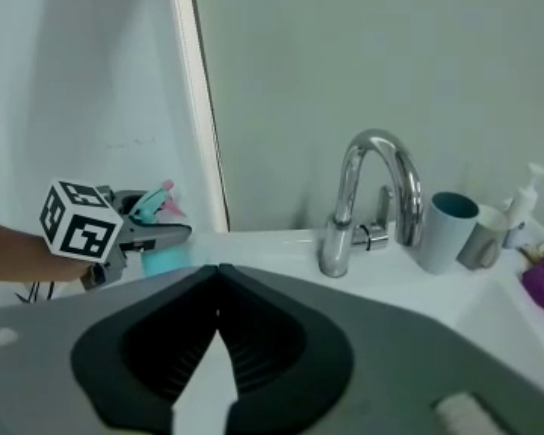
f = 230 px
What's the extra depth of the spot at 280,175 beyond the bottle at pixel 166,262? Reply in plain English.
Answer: Close to 20.5 centimetres.
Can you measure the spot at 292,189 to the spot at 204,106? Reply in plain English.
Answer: roughly 28.7 centimetres
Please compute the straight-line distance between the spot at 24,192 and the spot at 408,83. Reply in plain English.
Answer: Around 107.4 centimetres.
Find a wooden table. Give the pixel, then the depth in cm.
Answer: I don't see the wooden table anywhere in the frame.
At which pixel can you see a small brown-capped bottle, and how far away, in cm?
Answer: I don't see the small brown-capped bottle anywhere in the frame.
